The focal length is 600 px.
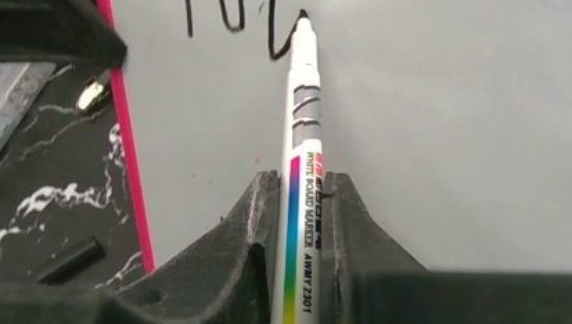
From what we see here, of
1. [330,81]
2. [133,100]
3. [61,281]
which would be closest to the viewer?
[330,81]

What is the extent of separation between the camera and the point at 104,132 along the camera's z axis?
18.26 inches

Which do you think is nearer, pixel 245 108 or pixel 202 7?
pixel 202 7

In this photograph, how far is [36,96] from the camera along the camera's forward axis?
0.488m

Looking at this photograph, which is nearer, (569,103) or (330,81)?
(569,103)

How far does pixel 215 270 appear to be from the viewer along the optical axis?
8.7cm

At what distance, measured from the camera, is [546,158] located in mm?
197

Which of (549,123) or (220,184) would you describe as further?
(220,184)

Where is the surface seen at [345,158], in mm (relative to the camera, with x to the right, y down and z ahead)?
(24, -2, 234)

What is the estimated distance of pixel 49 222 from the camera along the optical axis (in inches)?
16.89

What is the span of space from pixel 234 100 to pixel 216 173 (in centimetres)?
4.4

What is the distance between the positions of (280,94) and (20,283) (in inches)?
10.53

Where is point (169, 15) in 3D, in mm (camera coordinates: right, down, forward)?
(-44, -56, 228)

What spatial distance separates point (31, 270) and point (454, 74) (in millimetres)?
327

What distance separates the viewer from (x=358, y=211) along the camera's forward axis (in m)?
0.113

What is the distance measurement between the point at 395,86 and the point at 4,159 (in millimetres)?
356

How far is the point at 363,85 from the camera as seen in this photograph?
21.1 centimetres

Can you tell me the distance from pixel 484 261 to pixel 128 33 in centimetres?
16.9

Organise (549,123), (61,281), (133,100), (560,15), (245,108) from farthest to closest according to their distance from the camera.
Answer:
1. (61,281)
2. (133,100)
3. (245,108)
4. (549,123)
5. (560,15)

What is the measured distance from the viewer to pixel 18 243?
424 millimetres

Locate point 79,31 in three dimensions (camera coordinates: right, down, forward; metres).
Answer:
(-0.079, -0.050, 0.233)

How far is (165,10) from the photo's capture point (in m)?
0.228

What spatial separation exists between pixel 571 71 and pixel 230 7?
0.117m
